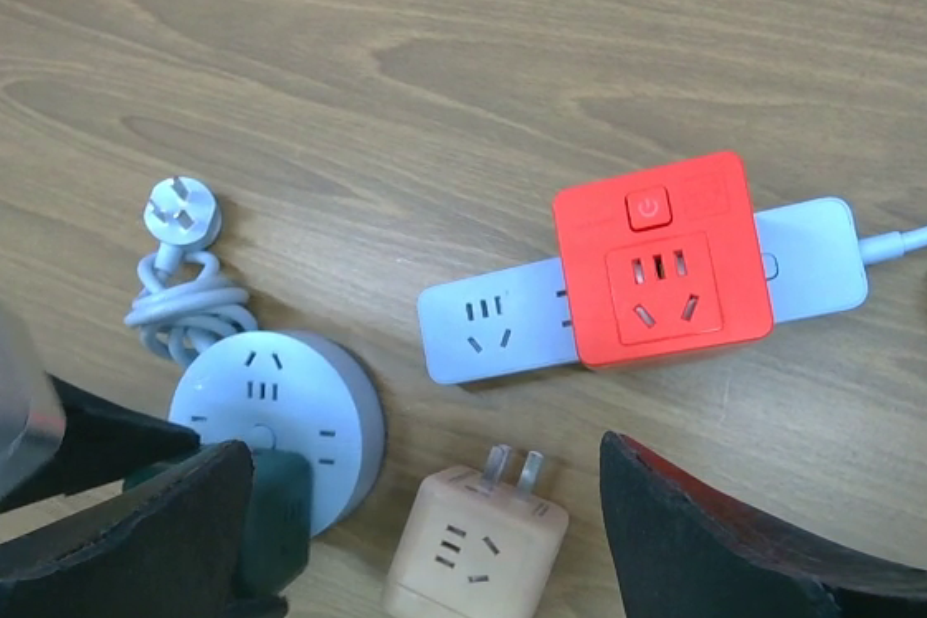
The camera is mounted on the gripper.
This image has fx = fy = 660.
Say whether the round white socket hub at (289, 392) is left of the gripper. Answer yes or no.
yes
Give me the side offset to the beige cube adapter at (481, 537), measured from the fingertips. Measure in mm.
right: 19 mm
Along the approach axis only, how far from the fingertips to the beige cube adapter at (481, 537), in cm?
2.7 cm
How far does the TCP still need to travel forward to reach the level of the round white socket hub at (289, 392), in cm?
10.2 cm
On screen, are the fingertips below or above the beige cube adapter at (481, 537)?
above
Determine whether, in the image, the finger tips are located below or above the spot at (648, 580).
above
